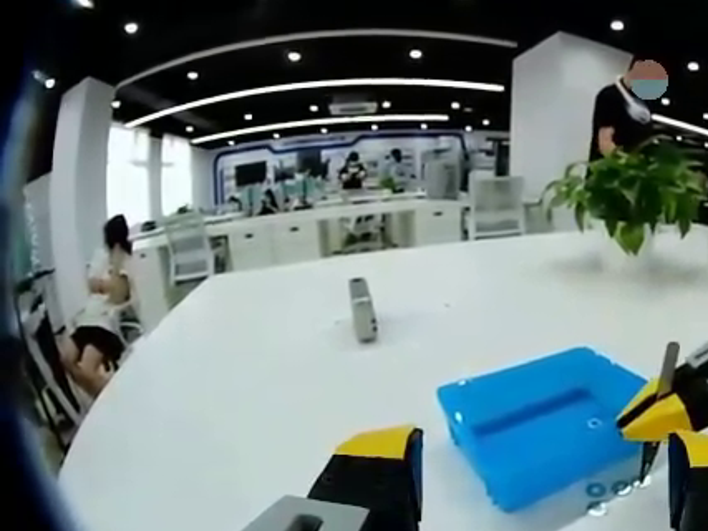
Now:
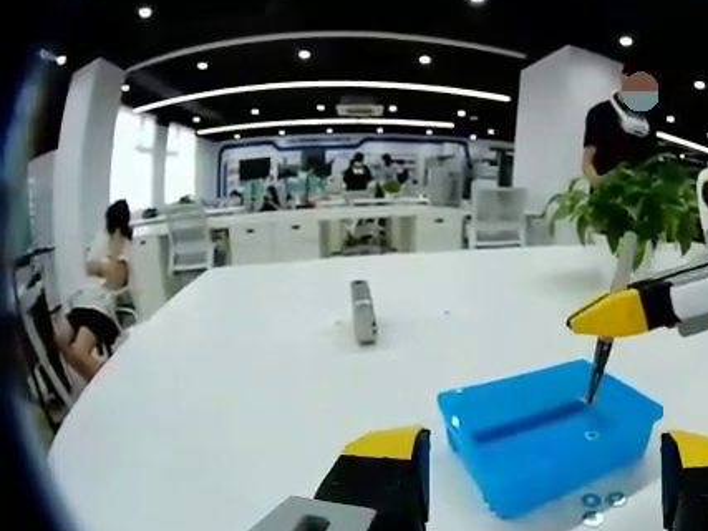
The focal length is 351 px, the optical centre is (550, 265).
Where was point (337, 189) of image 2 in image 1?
[334, 189]
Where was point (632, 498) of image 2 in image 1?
[637, 487]
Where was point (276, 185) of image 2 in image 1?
[273, 188]
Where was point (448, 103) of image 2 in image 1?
[442, 96]
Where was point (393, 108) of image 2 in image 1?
[387, 104]
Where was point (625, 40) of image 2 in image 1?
[617, 25]
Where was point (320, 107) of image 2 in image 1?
[313, 107]
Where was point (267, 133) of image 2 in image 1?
[262, 137]
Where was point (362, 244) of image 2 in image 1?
[362, 242]
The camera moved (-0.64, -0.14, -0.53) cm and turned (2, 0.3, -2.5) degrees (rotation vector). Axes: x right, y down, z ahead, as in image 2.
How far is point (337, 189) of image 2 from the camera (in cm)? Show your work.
In image 1: (334, 189)
Lens distortion: too large to triangulate
Depth ≈ 454.7 cm
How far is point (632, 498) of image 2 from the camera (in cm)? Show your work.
In image 1: (637, 487)
Lens distortion: too large to triangulate
Depth ≈ 23.3 cm
